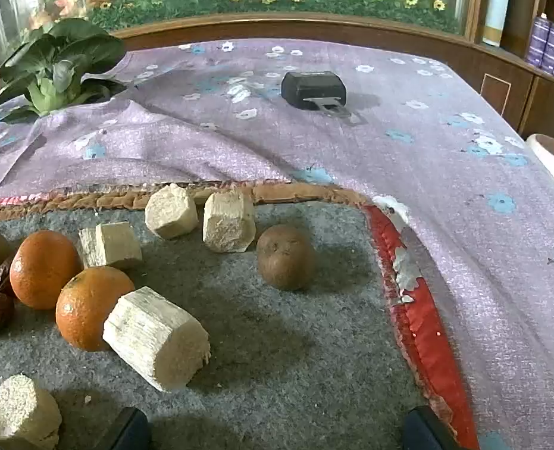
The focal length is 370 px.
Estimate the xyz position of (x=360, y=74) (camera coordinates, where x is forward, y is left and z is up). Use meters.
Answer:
(0.411, -0.098, 0.186)

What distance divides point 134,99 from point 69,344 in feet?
1.008

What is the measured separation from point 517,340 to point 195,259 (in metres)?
0.147

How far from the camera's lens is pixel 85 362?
0.121 metres

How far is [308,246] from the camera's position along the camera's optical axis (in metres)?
0.140

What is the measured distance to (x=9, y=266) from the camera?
144 millimetres

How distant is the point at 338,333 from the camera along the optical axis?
0.425 ft

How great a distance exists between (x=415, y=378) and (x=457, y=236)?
9.8 centimetres

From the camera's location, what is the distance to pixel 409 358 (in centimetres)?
12.0

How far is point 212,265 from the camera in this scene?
15.8 centimetres

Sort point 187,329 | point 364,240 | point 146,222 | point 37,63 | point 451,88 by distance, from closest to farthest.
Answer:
1. point 187,329
2. point 364,240
3. point 146,222
4. point 37,63
5. point 451,88

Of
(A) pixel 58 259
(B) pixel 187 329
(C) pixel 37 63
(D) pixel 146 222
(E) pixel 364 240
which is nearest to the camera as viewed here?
(B) pixel 187 329

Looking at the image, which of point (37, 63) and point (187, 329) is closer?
point (187, 329)

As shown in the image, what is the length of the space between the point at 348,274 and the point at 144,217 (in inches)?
4.21

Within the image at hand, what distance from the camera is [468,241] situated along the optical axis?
18.0cm

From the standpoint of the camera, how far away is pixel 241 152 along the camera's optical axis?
0.745 ft

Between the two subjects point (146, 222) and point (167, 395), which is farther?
point (146, 222)

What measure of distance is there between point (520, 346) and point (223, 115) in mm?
273

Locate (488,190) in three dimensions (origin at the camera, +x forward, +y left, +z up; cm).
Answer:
(21.9, -14.1, 3.1)

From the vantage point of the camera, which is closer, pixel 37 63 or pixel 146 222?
pixel 146 222

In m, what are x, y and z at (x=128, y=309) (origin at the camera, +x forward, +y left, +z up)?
(0.110, 0.049, -0.026)

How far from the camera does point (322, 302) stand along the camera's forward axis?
141 millimetres

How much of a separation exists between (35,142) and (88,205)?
0.584ft
